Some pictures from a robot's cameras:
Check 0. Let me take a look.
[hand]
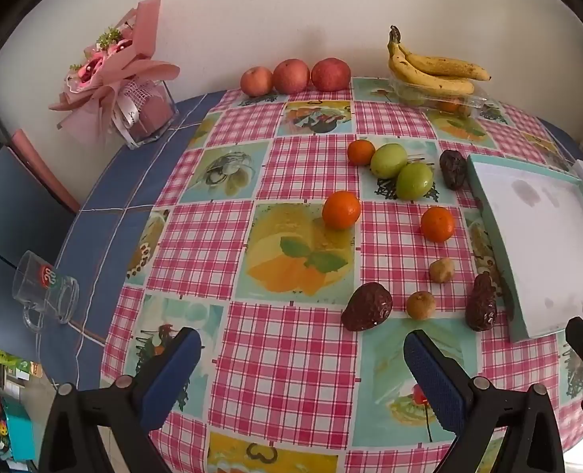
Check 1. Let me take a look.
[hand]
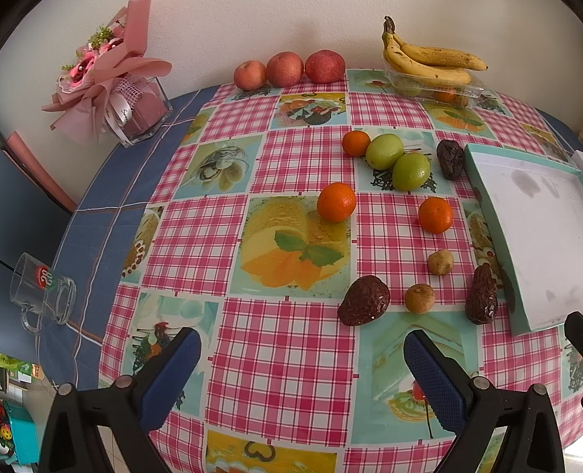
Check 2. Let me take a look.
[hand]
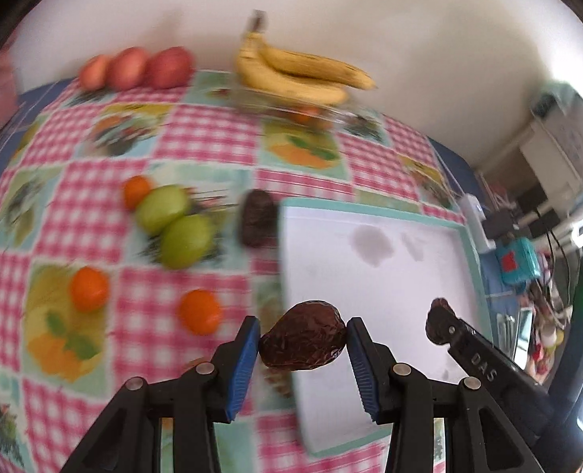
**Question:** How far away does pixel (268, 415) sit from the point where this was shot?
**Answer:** Approximately 162 millimetres.

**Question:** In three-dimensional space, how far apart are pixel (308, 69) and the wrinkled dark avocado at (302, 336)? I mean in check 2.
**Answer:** Approximately 336 millimetres.

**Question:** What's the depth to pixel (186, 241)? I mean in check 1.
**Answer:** Approximately 270 millimetres.

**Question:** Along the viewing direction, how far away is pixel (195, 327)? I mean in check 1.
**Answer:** Approximately 213 millimetres.

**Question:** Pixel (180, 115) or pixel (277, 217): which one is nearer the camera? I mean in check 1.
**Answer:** Pixel (277, 217).

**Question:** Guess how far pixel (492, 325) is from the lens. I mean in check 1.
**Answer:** Approximately 158 millimetres.

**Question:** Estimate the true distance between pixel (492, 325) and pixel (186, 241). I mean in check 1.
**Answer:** Approximately 339 millimetres.

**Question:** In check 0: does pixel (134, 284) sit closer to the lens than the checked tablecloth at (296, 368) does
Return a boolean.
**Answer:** False

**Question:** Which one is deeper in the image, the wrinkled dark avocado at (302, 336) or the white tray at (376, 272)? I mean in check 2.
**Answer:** The white tray.

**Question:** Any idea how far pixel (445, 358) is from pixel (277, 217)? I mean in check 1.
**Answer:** Approximately 214 millimetres.

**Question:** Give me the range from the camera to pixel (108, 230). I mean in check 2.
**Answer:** Approximately 188 millimetres.

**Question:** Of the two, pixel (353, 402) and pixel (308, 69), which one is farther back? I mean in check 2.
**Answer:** Pixel (308, 69).

